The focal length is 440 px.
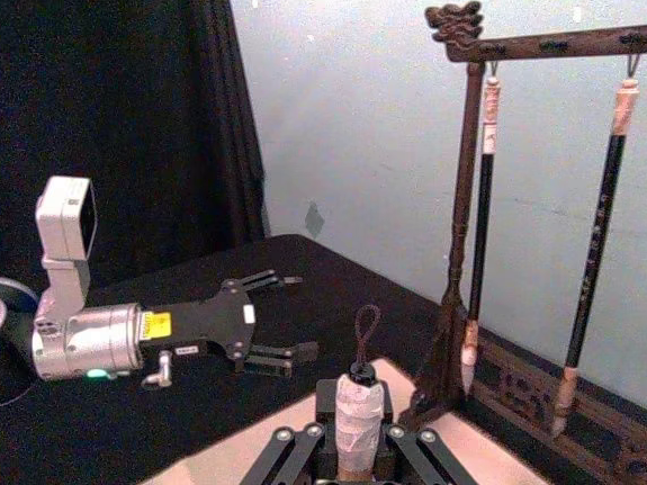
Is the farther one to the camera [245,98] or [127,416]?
[245,98]

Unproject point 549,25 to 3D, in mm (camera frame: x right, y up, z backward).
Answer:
(209, 201, -407)

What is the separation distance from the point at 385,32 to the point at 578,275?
0.379 m

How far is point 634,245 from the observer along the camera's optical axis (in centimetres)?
39.8

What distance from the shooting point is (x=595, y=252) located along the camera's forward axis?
0.844 feet

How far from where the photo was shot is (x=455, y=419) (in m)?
0.427

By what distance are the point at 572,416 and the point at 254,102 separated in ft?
2.557

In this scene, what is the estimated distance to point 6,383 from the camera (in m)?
0.349

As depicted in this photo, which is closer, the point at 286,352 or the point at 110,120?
the point at 286,352

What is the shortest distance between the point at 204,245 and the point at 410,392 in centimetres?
66.2

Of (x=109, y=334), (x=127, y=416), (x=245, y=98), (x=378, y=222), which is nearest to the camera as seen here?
(x=109, y=334)

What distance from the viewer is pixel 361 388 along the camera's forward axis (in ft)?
0.409

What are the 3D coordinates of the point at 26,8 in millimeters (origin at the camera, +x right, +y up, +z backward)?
(-477, 376, -722)

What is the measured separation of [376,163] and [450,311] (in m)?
0.337

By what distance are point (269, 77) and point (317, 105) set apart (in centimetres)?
15.7

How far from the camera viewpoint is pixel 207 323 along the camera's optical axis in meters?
0.383

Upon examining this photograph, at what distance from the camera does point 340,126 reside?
71.2 centimetres

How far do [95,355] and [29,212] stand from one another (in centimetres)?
57.6

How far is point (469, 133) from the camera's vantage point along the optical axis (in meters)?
0.323

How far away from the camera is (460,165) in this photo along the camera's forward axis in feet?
1.098

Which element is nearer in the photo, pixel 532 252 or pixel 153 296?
pixel 532 252

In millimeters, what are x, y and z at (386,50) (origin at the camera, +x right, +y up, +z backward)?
(83, 252, -582)

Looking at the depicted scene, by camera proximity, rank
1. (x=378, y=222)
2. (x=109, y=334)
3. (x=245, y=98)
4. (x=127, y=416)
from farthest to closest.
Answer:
(x=245, y=98)
(x=378, y=222)
(x=127, y=416)
(x=109, y=334)
